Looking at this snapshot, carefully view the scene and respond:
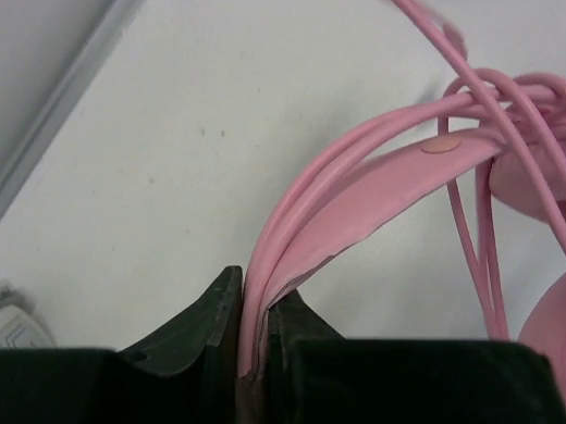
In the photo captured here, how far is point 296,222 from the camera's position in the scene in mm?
116

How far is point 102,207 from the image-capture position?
539 mm

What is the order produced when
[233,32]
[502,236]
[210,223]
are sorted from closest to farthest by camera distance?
[502,236], [210,223], [233,32]

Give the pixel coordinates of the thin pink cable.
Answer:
[488, 236]

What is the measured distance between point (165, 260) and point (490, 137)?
449 millimetres

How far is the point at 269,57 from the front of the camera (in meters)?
0.539

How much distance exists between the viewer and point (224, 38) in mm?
554

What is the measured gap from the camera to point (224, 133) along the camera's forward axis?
531mm

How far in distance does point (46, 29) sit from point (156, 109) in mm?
189

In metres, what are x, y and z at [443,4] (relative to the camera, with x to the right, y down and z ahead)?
(0.189, -0.244, 0.514)

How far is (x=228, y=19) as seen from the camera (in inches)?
21.98

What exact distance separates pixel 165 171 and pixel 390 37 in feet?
1.040

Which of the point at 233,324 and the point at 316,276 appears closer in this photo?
the point at 233,324

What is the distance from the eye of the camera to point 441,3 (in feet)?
1.687

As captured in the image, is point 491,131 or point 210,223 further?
point 210,223

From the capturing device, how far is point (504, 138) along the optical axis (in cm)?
11.9

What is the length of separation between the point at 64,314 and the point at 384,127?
525mm

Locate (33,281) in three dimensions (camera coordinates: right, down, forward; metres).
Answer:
(-0.325, 0.090, 0.537)
